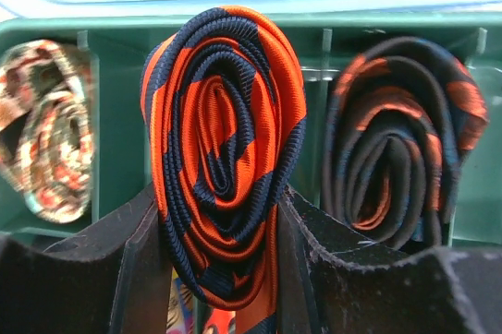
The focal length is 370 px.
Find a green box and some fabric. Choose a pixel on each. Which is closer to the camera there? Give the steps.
Green box: pixel (326, 40), depth ~ 15.7 cm
Fabric: pixel (224, 97), depth ~ 10.8 cm
Comparison: 10.8 < 15.7
Closer: fabric
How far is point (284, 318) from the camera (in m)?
0.101
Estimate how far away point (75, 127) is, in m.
0.224
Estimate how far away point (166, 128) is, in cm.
9.8
